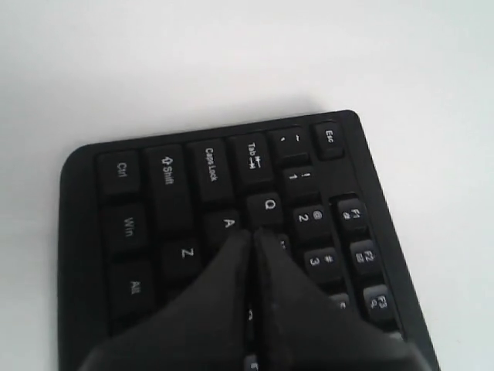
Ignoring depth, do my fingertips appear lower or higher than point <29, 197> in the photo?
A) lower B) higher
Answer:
A) lower
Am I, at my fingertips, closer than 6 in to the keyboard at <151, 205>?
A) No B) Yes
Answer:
B) Yes
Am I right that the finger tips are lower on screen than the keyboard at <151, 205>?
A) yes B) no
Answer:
A) yes
